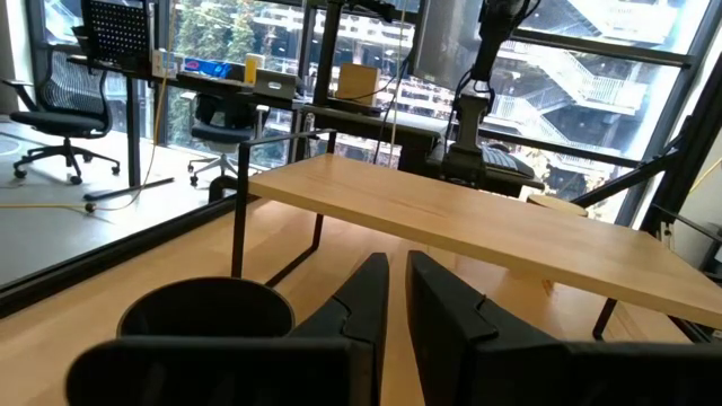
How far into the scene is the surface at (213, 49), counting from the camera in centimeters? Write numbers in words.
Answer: three hundred thirty-seven centimetres
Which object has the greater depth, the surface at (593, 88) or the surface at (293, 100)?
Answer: the surface at (593, 88)
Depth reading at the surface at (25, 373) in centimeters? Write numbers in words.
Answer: twenty-seven centimetres
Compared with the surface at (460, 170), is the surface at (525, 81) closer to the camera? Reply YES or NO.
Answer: NO
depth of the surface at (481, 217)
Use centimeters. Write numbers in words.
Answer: thirty-six centimetres
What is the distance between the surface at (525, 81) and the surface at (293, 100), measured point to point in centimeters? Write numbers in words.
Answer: two hundred nineteen centimetres
